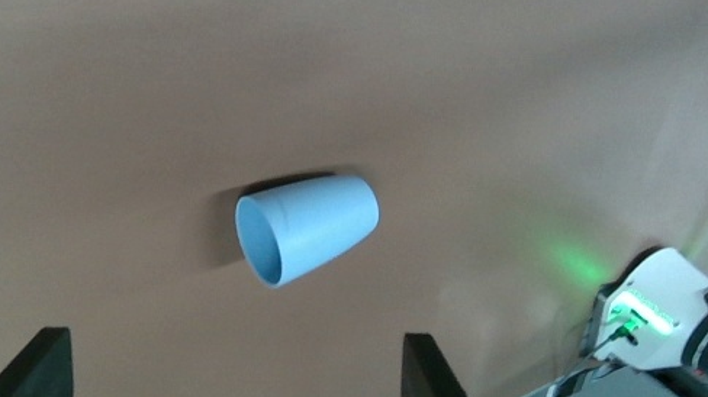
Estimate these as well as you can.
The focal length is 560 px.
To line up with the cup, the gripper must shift right.
